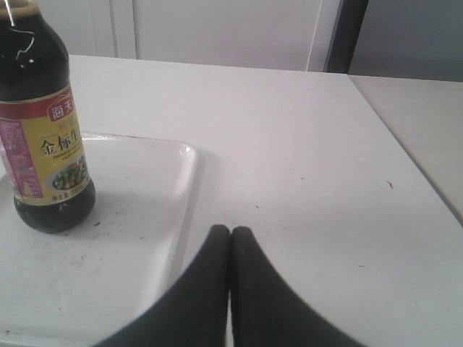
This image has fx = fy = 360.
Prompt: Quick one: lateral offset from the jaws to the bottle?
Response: 0.142 m to the left

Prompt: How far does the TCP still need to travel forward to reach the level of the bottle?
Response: 0.159 m

